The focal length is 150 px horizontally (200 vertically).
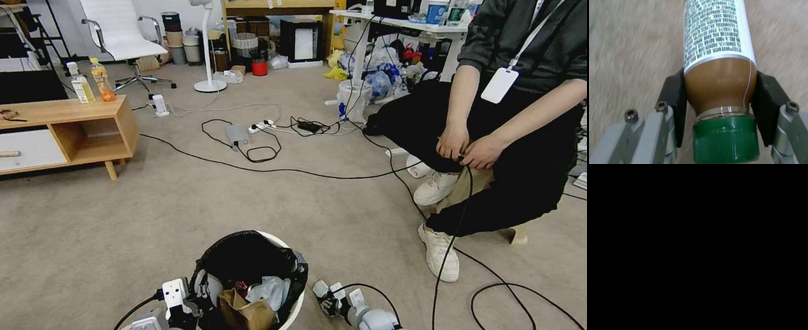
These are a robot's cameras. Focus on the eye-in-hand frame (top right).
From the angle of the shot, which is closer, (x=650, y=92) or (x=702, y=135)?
(x=702, y=135)

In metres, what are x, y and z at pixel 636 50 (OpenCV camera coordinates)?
(-0.068, -0.026, 0.166)

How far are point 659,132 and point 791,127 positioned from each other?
68 millimetres

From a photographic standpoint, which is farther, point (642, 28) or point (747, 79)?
point (642, 28)

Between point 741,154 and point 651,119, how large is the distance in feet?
0.17

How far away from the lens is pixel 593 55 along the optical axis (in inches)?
6.53

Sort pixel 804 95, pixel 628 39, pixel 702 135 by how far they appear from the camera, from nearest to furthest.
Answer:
pixel 702 135, pixel 804 95, pixel 628 39

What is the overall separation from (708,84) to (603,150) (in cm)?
6.1

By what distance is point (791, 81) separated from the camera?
0.471ft

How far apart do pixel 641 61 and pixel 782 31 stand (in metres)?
0.15

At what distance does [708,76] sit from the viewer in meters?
0.10

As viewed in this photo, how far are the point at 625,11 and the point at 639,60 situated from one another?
2.17 inches

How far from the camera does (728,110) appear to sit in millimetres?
95

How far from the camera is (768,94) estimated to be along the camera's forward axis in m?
0.09

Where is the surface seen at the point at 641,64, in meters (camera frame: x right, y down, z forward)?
(-0.061, -0.014, 0.161)

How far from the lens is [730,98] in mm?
98

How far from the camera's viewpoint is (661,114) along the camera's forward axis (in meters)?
0.08

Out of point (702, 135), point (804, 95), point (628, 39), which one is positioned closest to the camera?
point (702, 135)

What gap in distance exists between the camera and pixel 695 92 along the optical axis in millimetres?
103

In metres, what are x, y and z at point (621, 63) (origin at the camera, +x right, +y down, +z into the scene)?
(-0.083, -0.015, 0.162)

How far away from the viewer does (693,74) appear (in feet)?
0.34

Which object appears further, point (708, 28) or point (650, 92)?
point (650, 92)
